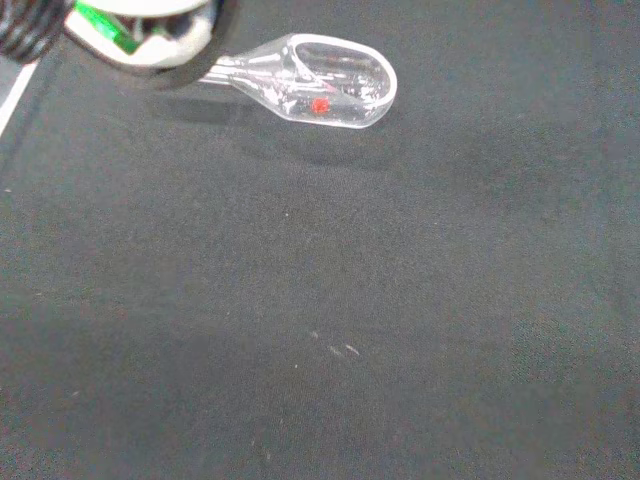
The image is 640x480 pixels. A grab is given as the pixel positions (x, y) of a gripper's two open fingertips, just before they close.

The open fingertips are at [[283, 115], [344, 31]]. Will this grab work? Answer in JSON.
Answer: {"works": true}

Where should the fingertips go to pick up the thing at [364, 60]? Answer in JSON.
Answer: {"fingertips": [[290, 112], [357, 37]]}

